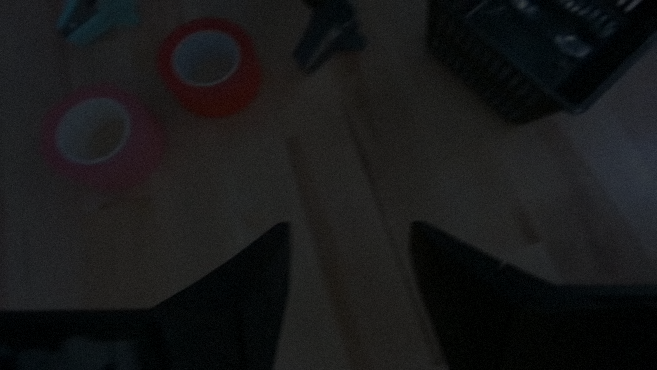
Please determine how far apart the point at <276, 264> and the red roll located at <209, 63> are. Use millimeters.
198 millimeters
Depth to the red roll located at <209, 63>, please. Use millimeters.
236 millimeters
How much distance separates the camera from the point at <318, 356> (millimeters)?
183 millimeters
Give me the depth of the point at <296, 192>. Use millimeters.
209 millimeters
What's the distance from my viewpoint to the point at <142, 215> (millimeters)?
205 millimeters
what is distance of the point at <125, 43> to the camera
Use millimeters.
240 millimeters
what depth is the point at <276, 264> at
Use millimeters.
83 millimeters
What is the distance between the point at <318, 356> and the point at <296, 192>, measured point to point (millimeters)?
94 millimeters
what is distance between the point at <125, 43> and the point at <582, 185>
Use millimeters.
327 millimeters
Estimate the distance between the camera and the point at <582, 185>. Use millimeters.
211 millimeters
